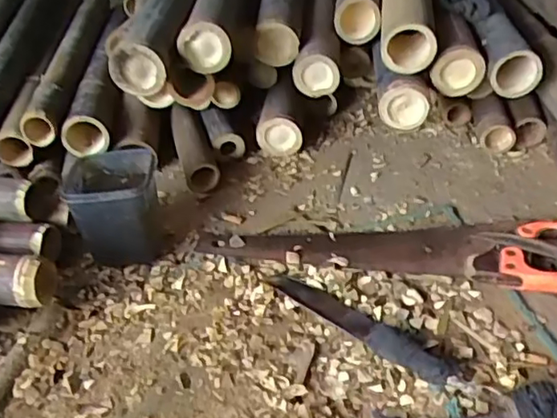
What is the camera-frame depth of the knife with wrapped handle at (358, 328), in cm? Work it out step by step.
Edges: (270, 277), (449, 377)
Actual size parallel to the image plane ~ 23.9 cm
Size in the image = sqrt((449 - 270)**2 + (377 - 277)**2) = 205 px
Focal length ~ 620 px
Depth = focal length * actual size / size in the image = 620 * 23.9 / 205 = 72.3 cm
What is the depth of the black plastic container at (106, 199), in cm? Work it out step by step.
Edges: (111, 150), (111, 265)
Actual size parallel to the image plane ~ 15.9 cm
Size in the image = 265 - 150 = 115 px
Depth = focal length * actual size / size in the image = 620 * 15.9 / 115 = 85.7 cm
